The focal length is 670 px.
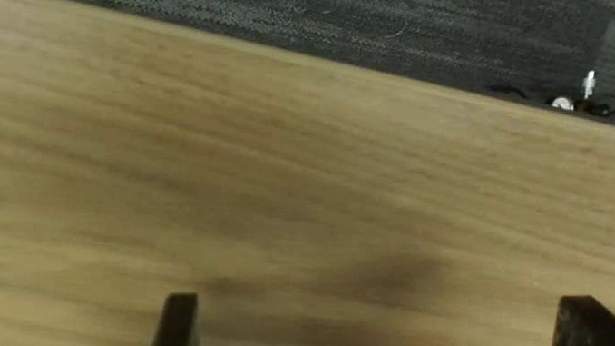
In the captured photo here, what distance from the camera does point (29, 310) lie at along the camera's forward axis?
0.18m

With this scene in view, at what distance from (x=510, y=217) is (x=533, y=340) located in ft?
0.14

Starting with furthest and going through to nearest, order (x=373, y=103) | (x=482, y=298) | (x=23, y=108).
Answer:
(x=482, y=298) → (x=373, y=103) → (x=23, y=108)

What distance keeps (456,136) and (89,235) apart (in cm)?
10.7

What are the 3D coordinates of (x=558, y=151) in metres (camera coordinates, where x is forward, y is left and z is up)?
(0.204, -0.073, 0.006)

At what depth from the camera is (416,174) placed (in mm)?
196

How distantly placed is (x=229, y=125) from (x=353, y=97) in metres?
0.04

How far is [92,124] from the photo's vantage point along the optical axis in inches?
6.73

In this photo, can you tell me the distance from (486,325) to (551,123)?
2.57 inches

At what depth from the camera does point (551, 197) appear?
20.8 centimetres

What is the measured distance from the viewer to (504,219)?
0.675 feet

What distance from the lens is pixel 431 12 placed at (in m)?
1.33

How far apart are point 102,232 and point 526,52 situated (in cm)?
133.5

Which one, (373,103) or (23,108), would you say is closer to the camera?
(23,108)

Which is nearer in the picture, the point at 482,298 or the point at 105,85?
the point at 105,85

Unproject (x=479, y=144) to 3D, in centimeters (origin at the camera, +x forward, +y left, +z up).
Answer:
(19.8, -4.9, 0.8)

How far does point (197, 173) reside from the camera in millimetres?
180

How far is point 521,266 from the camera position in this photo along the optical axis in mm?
211

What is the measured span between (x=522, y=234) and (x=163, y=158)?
0.11 m

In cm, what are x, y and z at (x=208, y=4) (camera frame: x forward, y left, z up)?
(123.3, 18.3, 30.7)

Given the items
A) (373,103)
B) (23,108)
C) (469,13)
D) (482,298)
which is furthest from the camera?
(469,13)

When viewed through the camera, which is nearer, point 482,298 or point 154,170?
point 154,170

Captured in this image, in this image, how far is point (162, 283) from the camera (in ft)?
0.61
